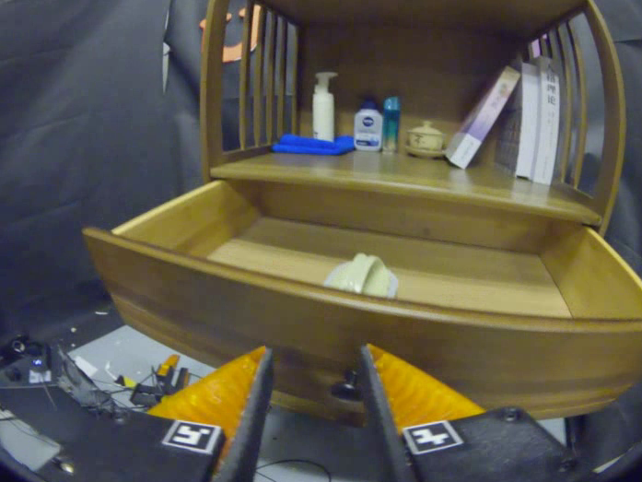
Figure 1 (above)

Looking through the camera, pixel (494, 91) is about thirty-eight centimetres away.
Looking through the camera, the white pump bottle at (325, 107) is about fifty-five centimetres away.
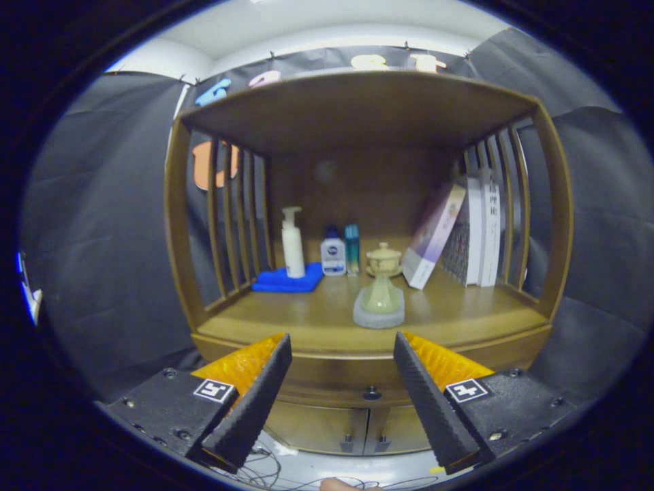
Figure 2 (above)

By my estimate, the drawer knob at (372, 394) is twenty-one centimetres from the camera.
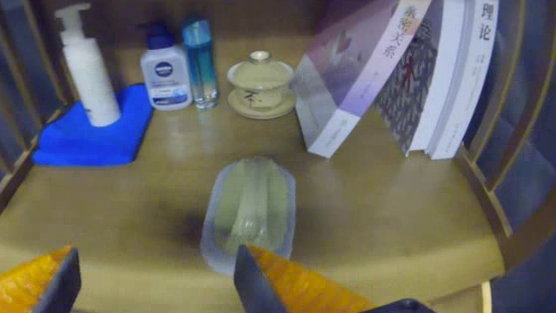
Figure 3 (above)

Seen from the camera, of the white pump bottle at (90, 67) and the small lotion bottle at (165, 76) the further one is the small lotion bottle.
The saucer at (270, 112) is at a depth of thirty-nine centimetres.
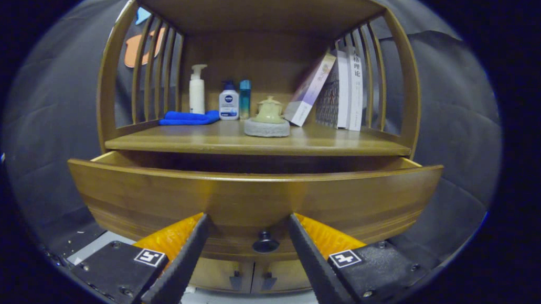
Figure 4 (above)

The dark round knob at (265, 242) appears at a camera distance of fourteen centimetres.
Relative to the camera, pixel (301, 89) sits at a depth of forty-four centimetres.
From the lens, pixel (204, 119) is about thirty-eight centimetres away.
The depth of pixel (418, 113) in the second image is twenty-eight centimetres.
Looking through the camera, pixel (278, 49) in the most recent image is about forty-six centimetres away.
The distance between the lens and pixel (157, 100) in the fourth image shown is thirty-four centimetres.
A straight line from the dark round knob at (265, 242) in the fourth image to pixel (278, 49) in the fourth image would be fifty-nine centimetres long.
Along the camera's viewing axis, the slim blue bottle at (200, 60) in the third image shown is thirty-seven centimetres out.
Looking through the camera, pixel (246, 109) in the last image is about fifty centimetres away.
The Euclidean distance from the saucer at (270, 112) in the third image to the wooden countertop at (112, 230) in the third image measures twenty-four centimetres.
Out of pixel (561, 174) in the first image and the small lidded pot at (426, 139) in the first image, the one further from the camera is the small lidded pot at (426, 139) in the first image.
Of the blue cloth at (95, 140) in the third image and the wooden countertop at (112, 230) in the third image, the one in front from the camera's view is the wooden countertop.
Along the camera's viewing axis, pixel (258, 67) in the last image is forty-eight centimetres out.
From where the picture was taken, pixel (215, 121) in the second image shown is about twenty-six centimetres away.
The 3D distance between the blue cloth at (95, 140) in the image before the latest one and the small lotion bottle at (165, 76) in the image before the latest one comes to thirteen centimetres.
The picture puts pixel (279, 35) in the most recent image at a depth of forty-four centimetres.
